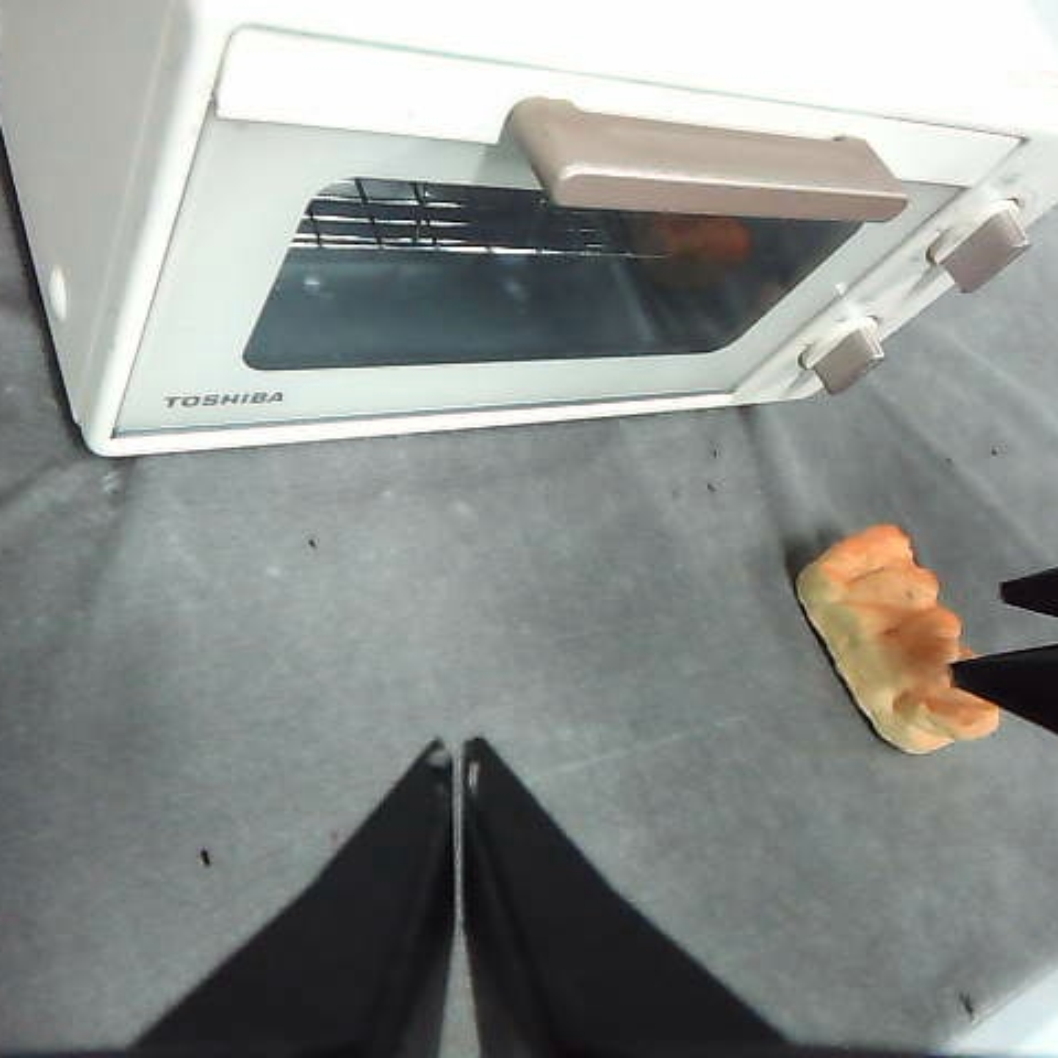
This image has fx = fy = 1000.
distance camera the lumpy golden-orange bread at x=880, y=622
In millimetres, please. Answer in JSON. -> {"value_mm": 449}
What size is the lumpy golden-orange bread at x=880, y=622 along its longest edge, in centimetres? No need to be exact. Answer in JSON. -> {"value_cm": 10}
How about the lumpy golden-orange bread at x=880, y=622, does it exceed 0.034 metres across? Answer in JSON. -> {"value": true}
